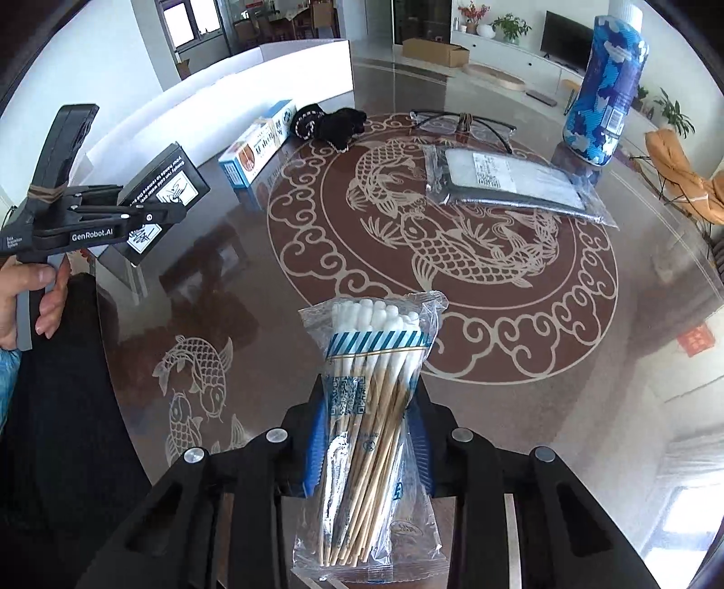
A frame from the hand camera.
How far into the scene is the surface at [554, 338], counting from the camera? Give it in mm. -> 169 mm.
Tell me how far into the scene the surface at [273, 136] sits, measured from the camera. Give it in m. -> 0.274 m.
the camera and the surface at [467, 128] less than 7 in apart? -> No.
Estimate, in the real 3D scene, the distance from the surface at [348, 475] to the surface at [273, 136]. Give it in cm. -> 34.3 cm.
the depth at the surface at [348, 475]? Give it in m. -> 0.086 m.
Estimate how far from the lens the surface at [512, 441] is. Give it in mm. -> 143 mm.
